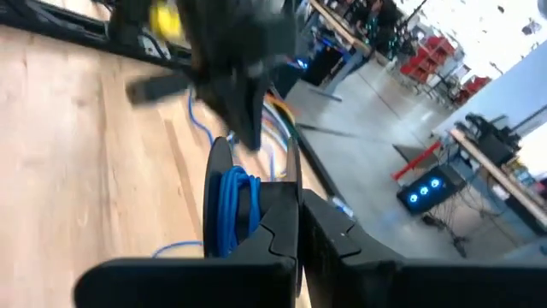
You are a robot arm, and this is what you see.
Give an estimate of the distance between point (101, 20) and point (418, 115).
A. 3.45m
B. 15.78m
C. 5.73m
D. 9.51m
Answer: C. 5.73m
What's the distance from my viewpoint to point (418, 115)?
A. 10.17m
B. 19.47m
C. 5.31m
Answer: C. 5.31m
Point (101, 20) — depth?
A. 0.56m
B. 0.99m
Answer: A. 0.56m
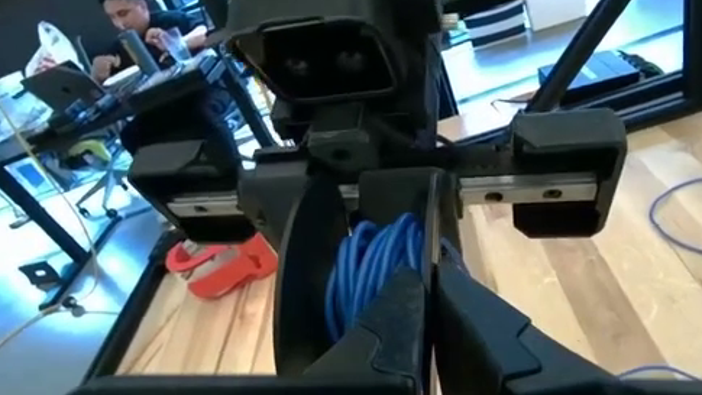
Give an estimate of the distance between point (692, 388) and point (141, 164).
A. 0.10m
B. 0.19m
C. 0.37m
D. 0.05m
Answer: B. 0.19m
What's the distance from my viewpoint to point (573, 71)?
A. 1.80m
B. 0.50m
C. 0.95m
D. 0.26m
Answer: B. 0.50m
Point (141, 164) — depth?
A. 1.75m
B. 0.39m
C. 0.19m
D. 0.83m
Answer: C. 0.19m
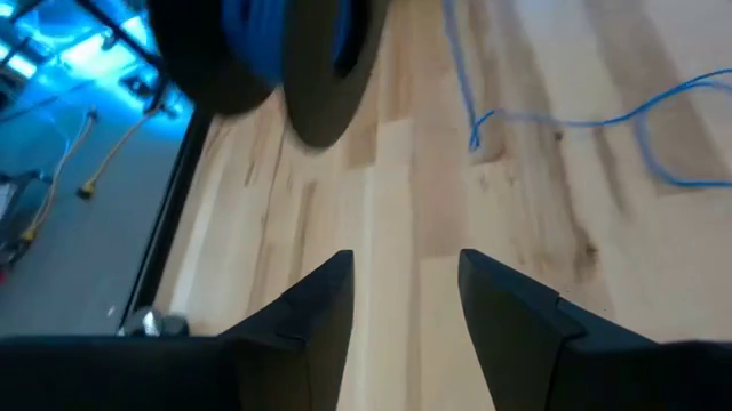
Give an estimate of the distance between point (431, 94) and point (137, 255).
A. 1.93m
B. 1.31m
Answer: A. 1.93m
What's the distance from my viewpoint to point (113, 40)?
A. 3.33m
B. 2.29m
Answer: A. 3.33m
Point (431, 94) — depth?
A. 0.39m
B. 0.67m
Answer: A. 0.39m
